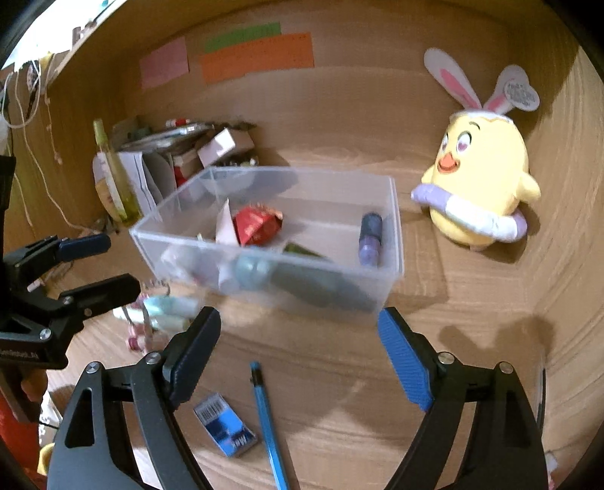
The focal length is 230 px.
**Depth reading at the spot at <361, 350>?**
175 millimetres

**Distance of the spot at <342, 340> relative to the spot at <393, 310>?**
94 millimetres

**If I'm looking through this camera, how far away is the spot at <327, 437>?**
123 millimetres

